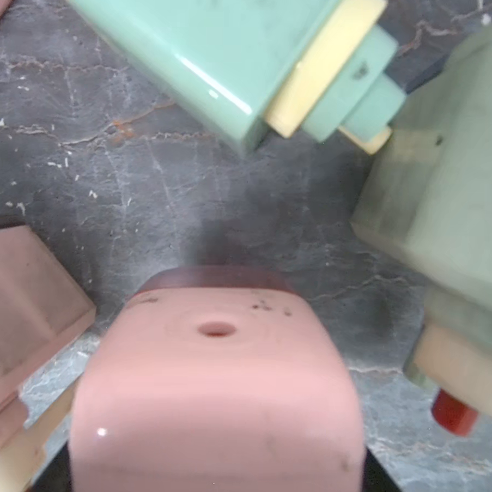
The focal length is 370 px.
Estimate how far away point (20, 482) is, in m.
0.104
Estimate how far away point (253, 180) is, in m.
0.152
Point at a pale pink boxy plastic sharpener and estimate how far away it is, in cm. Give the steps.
Position in the image: (218, 444)
Endpoints: (72, 412), (360, 412)
Size in the image = 360 - 72 = 288 px
Actual size ≈ 5.0 cm
Distance = focal length * actual size / size in the image = 370 * 5.0 / 288 = 6.4 cm
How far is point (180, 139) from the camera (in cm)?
15.5
